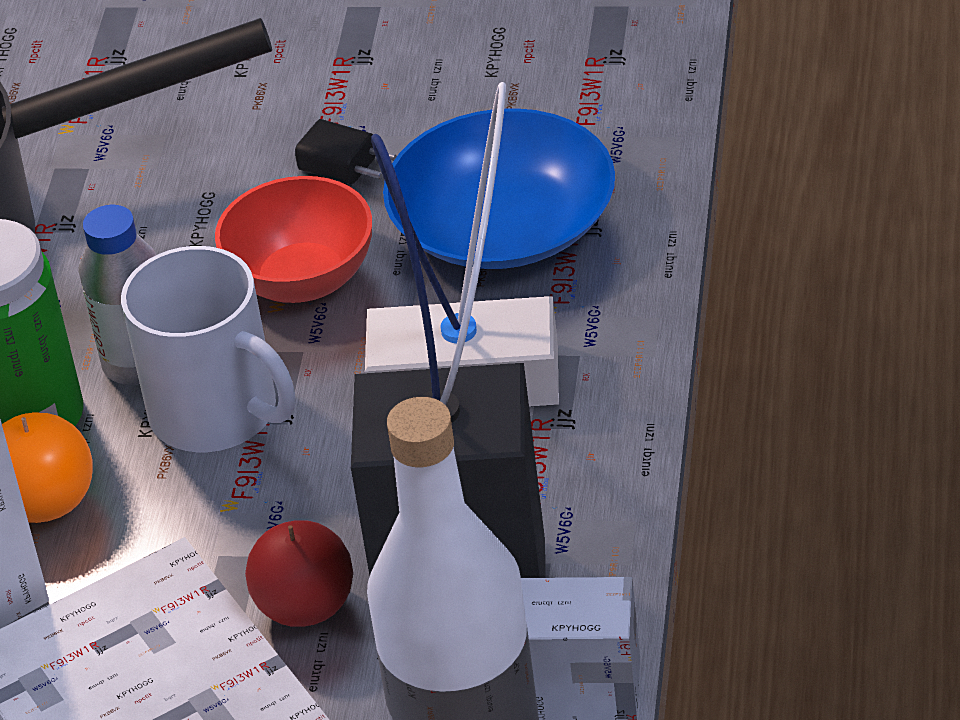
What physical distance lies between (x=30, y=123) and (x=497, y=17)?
1.152 feet

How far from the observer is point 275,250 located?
2133 mm

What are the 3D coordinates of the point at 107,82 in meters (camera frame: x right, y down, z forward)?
(-0.232, -0.173, 2.110)

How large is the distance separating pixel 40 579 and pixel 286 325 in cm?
25.6

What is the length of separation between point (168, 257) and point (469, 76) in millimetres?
327

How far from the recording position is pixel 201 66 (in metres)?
2.108

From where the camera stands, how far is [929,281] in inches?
130.16

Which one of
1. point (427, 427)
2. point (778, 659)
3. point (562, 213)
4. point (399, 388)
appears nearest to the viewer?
point (427, 427)

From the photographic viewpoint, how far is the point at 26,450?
76.64 inches

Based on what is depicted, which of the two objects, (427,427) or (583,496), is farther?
(583,496)

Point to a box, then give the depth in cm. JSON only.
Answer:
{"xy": [583, 647], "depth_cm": 179.4}

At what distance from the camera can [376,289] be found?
2104mm

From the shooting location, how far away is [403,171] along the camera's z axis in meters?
2.142

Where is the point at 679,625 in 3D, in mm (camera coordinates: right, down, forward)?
(178, 236, 3015)

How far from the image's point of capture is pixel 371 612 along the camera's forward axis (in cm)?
166.2

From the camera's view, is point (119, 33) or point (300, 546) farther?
point (119, 33)

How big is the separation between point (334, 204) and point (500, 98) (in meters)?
0.318

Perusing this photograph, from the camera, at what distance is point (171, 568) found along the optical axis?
193.4cm
